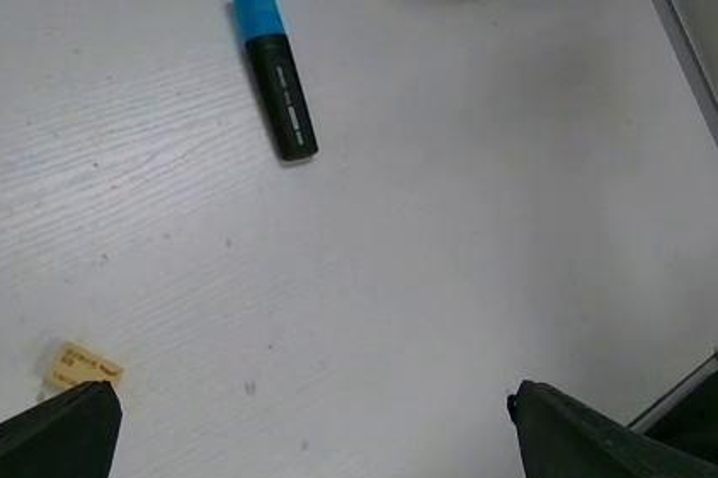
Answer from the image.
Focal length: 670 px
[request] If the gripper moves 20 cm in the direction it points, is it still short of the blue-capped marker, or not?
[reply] Yep.
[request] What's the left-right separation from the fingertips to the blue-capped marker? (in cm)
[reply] left 3.4
